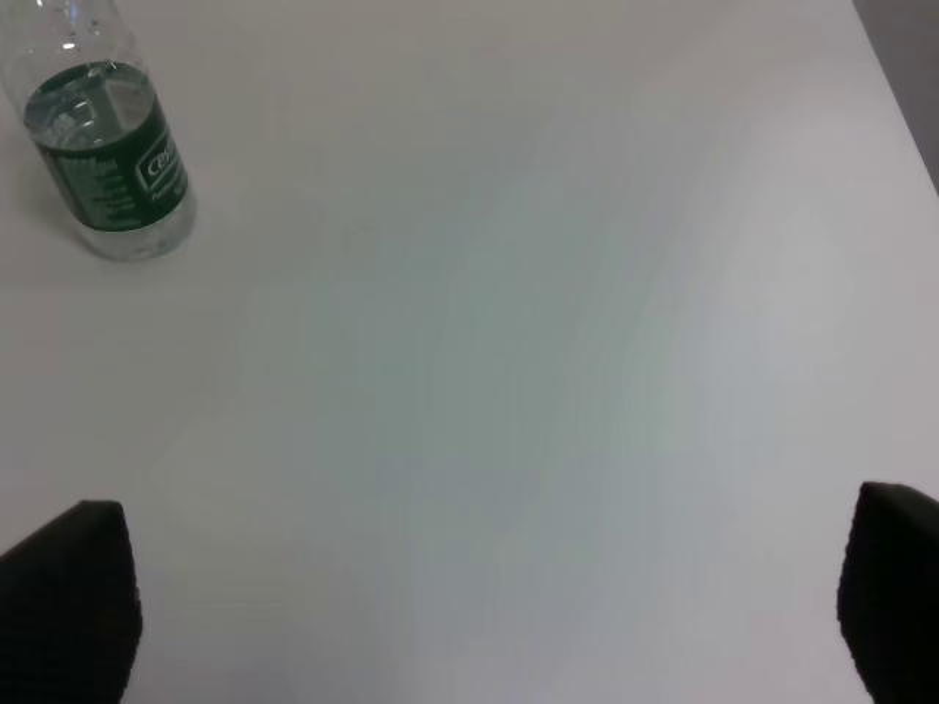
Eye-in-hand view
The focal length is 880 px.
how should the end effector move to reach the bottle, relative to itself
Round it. 17 centimetres left, 4 centimetres up and 29 centimetres forward from the fingertips.
